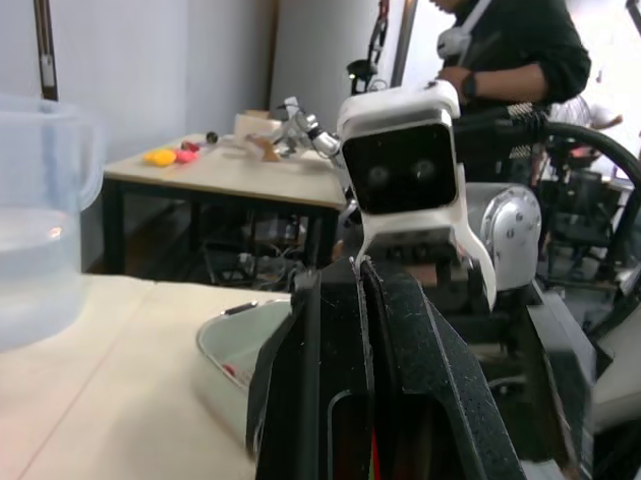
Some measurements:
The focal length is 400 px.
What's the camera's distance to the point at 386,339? roughly 6.5 centimetres
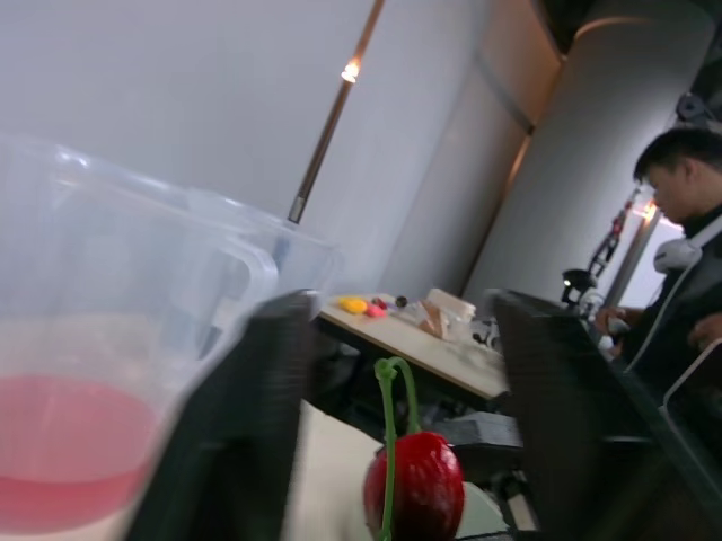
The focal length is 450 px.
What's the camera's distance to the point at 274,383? roughly 6.5 centimetres
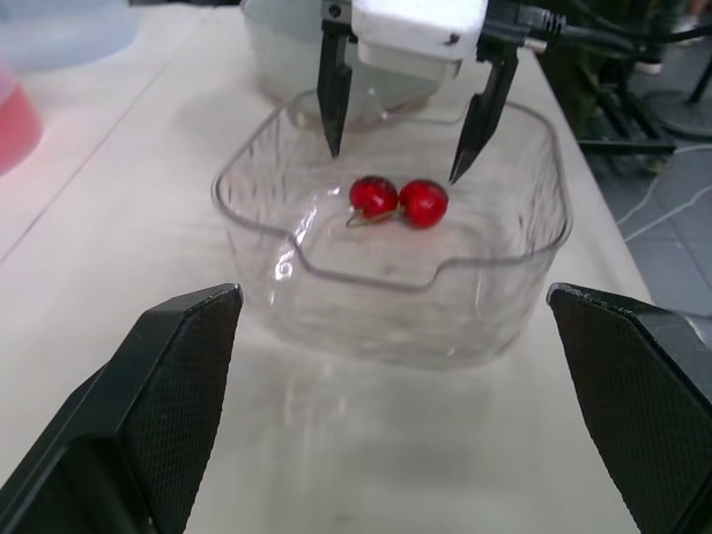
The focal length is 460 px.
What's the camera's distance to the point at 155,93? roughly 44.7 centimetres
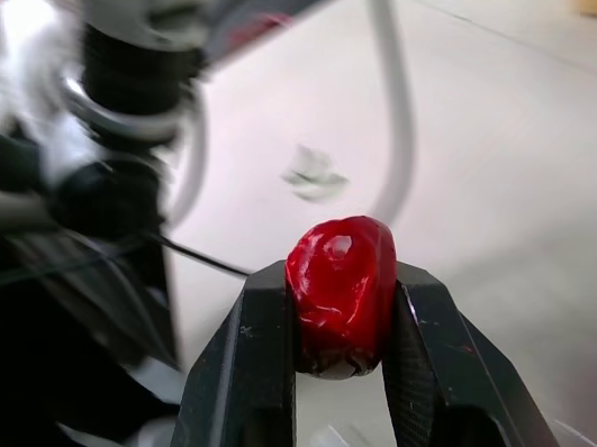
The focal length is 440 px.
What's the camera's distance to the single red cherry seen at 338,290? roughly 7.3 centimetres
